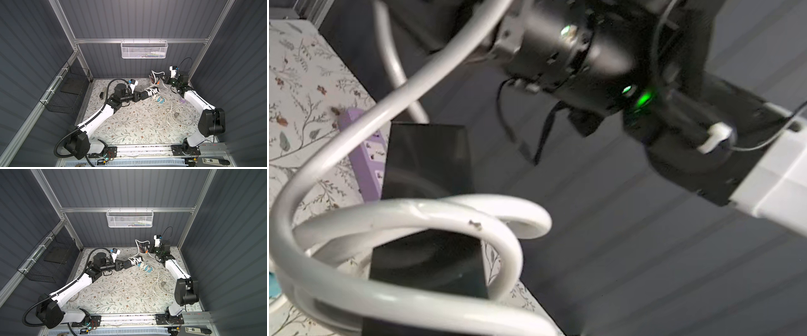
Input: Estimate the real-world distance between the spot at pixel <731, 334> and the spot at pixel <683, 225>.
Options: 9.5 centimeters | 17.7 centimeters
Output: 17.7 centimeters
Input: farther from camera: the spot at pixel <614, 104> or the spot at pixel <701, 298>?
Options: the spot at pixel <701, 298> | the spot at pixel <614, 104>
Output: the spot at pixel <701, 298>
Input: how far is the spot at pixel <596, 118> from the spot at pixel <614, 104> in real life
Options: 16.1 centimeters | 3.5 centimeters | 7.5 centimeters | 1.6 centimeters
Output: 1.6 centimeters
Input: The spot at pixel <731, 334> — depth?
Options: 39.9 centimeters | 71.7 centimeters | 128.8 centimeters
Output: 71.7 centimeters
Input: Which is nearer to the camera, would you say: the spot at pixel <683, 225> or the spot at pixel <596, 118>?
Options: the spot at pixel <596, 118> | the spot at pixel <683, 225>
Output: the spot at pixel <596, 118>
Input: Which one is deeper in the image, the spot at pixel <611, 56> or the spot at pixel <285, 120>?
Options: the spot at pixel <611, 56> | the spot at pixel <285, 120>
Output: the spot at pixel <285, 120>
Input: For the log: distance between the spot at pixel <285, 120> and the spot at pixel <701, 298>?
Options: 31.1 centimeters | 64.6 centimeters
Output: 64.6 centimeters
